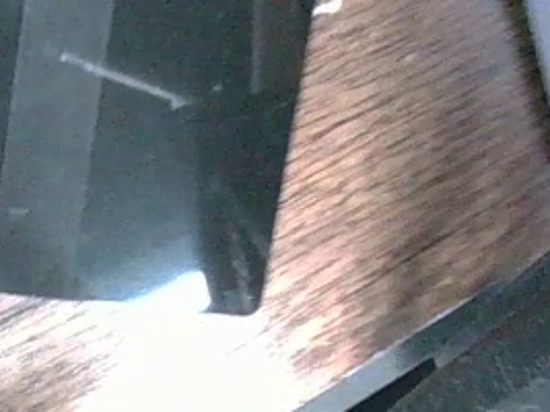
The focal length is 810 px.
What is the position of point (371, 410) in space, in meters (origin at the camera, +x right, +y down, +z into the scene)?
(0.021, 0.043, 0.167)

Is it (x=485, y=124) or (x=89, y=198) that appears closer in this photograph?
(x=89, y=198)

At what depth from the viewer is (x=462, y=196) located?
168mm

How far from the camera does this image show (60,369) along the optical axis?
0.126 metres

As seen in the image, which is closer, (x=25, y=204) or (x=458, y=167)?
(x=25, y=204)

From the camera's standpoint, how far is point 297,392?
0.496ft

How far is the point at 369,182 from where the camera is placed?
0.508 ft

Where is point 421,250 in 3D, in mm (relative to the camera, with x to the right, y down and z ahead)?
(30, 9, 163)

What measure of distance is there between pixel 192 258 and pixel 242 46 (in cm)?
3.6

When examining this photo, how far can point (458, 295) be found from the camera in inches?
6.71

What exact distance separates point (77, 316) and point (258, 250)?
0.034 m

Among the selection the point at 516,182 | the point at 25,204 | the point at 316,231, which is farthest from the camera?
the point at 516,182

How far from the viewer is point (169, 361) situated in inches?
5.36

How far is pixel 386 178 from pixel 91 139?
2.29 inches

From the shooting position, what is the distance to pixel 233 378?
14.3cm

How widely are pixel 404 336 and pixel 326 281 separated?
2.4cm

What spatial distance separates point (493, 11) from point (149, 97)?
76mm

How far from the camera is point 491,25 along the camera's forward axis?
166 mm

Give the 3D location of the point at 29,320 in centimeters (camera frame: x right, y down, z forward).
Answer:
(-3.8, 1.8, 12.3)

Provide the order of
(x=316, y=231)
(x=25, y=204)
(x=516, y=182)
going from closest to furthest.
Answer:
(x=25, y=204) < (x=316, y=231) < (x=516, y=182)

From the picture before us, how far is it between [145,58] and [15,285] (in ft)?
0.131

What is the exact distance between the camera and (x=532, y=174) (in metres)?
0.178

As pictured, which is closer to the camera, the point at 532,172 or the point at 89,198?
the point at 89,198
